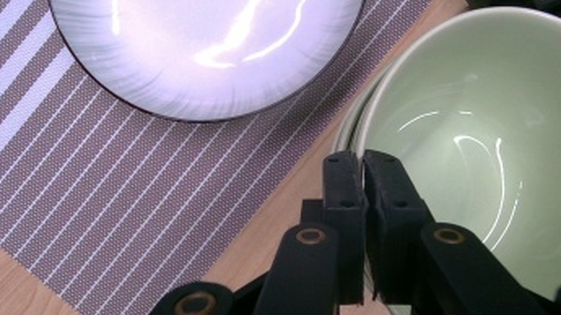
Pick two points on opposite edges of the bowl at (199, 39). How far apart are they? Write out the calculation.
Physical span ≈ 15.1 cm
Opposite edges: (67, 43), (340, 43)
Span in the image = 340 - 67 = 273 px
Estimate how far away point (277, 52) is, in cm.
21.5
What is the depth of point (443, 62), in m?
0.155
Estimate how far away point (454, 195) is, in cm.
19.8
